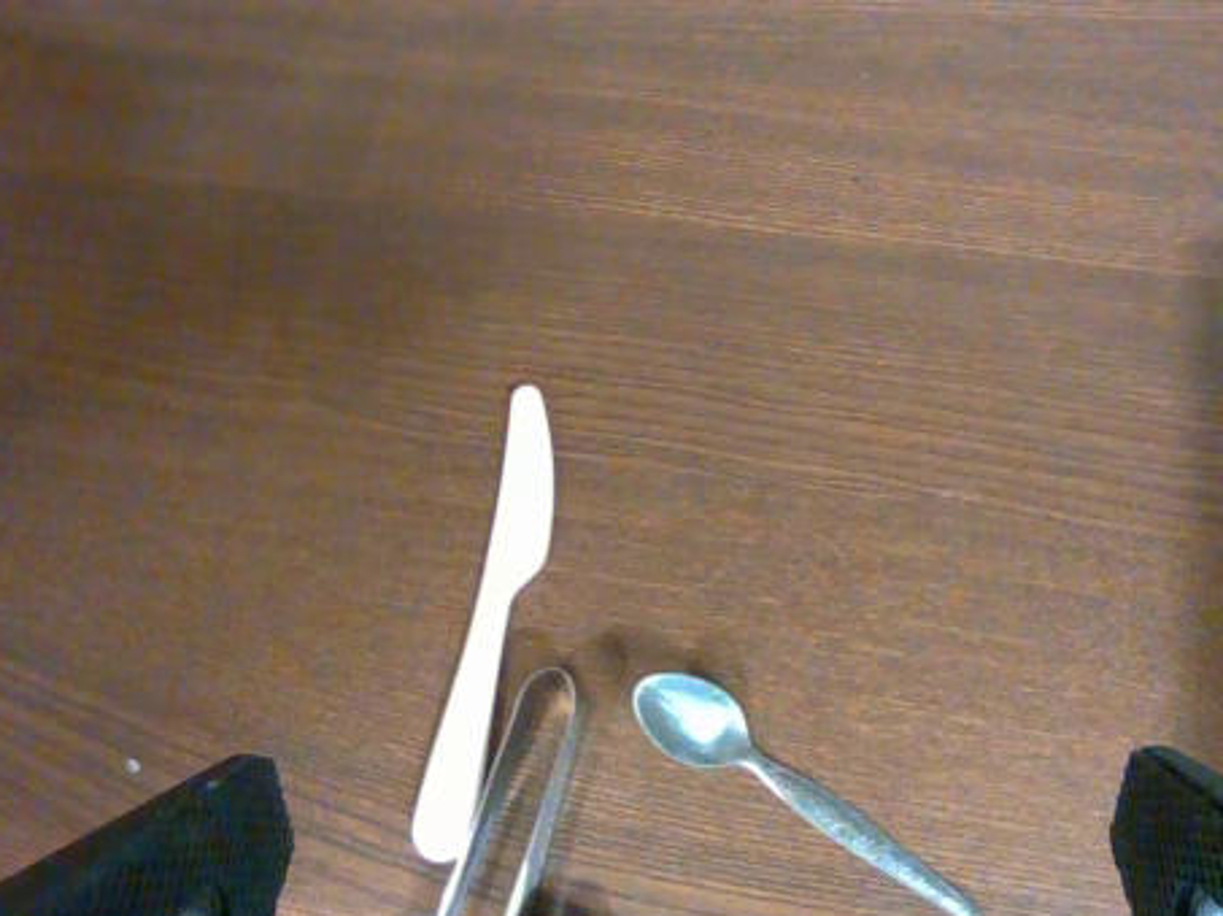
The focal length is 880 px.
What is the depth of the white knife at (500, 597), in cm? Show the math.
Physical size ≈ 16.9 cm
Edge pixels: (438, 859), (544, 412)
Size in the image = √((544 - 438)² + (859 - 412)²) = 459 px
Depth = focal length × physical size / size in the image = 880 × 16.9 / 459 = 32.4 cm
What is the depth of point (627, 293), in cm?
36.5
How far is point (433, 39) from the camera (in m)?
0.418
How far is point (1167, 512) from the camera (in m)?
0.312
